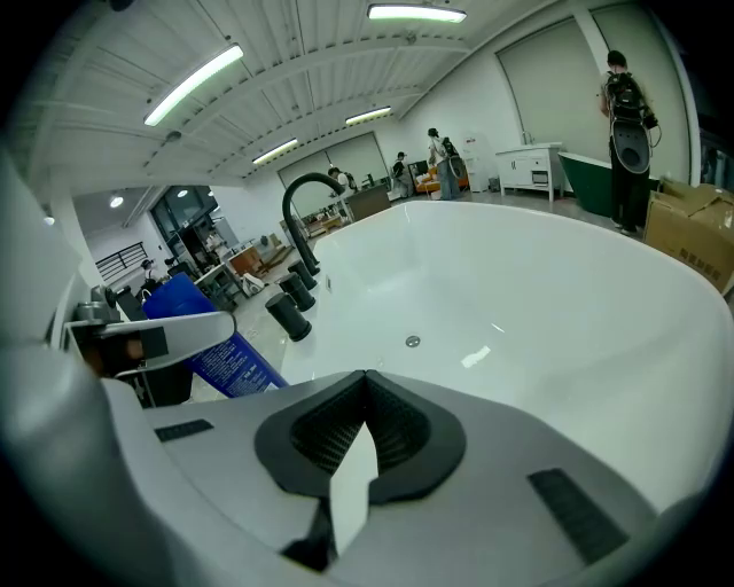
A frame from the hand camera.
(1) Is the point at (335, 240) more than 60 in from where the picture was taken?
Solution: no
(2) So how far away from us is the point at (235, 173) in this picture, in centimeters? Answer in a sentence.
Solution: From the lens, the point at (235, 173) is about 370.4 cm away.
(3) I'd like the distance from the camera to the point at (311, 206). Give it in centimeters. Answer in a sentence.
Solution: The camera sees the point at (311, 206) at a depth of 471.3 cm.
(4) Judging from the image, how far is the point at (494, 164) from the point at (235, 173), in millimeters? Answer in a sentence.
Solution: The real-world distance between the point at (494, 164) and the point at (235, 173) is approximately 6587 mm.
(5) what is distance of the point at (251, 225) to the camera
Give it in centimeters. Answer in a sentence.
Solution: In this image, the depth of the point at (251, 225) is roughly 473.6 cm.
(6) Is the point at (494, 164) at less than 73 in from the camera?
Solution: no
